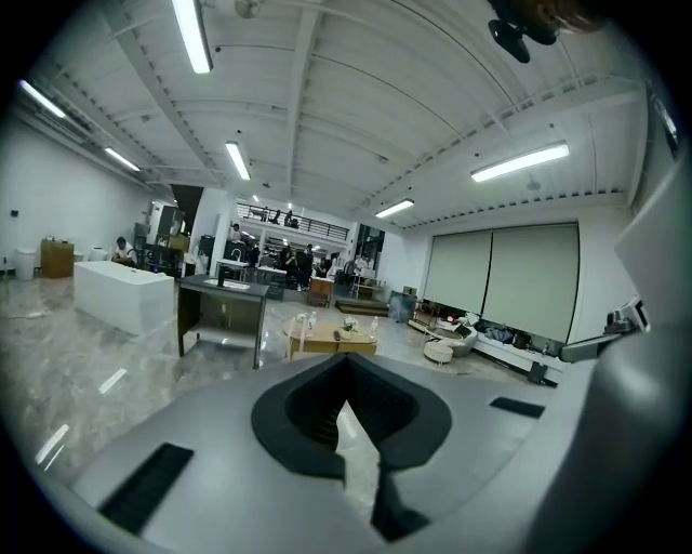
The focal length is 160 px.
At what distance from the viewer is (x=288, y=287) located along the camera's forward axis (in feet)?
15.129

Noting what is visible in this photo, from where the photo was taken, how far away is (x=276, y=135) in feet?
6.262

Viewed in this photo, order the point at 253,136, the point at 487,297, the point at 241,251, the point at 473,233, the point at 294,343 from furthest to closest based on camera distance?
the point at 241,251
the point at 473,233
the point at 487,297
the point at 253,136
the point at 294,343

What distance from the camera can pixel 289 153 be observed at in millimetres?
2061

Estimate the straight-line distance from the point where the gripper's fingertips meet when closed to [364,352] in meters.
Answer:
1.582

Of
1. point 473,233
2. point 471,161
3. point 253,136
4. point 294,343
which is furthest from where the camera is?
point 473,233

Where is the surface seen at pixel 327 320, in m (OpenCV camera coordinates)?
(-0.363, 0.981, 3.366)

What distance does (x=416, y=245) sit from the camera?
4.744m

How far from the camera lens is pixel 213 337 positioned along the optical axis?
139.8 cm

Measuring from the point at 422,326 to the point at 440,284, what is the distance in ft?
4.079

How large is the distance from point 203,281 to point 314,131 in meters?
2.296

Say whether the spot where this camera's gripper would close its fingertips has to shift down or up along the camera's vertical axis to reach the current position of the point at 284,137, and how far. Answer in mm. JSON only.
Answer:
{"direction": "up", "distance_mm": 2120}

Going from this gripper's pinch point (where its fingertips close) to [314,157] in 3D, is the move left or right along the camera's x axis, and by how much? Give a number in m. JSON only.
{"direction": "left", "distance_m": 0.522}

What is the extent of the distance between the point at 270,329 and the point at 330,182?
3114 millimetres

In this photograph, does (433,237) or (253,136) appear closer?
(253,136)

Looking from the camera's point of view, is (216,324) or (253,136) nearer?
(216,324)

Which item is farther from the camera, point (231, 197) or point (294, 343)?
point (231, 197)

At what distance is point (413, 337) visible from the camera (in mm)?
3210

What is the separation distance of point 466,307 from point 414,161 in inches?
126.67

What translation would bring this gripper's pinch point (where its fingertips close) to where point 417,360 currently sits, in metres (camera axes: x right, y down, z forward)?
(1.095, 1.241, 2.044)

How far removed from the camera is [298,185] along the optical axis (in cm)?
358.4

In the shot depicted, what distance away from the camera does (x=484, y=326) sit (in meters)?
2.674

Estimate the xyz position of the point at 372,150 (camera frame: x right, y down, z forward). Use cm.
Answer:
(41.5, -181.9, 204.3)

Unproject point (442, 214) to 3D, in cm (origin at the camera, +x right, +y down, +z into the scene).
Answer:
(244.4, -148.6, 355.7)

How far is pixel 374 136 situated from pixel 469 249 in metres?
3.240

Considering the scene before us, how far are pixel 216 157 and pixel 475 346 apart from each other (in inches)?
258.52

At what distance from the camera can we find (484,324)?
2.708 metres
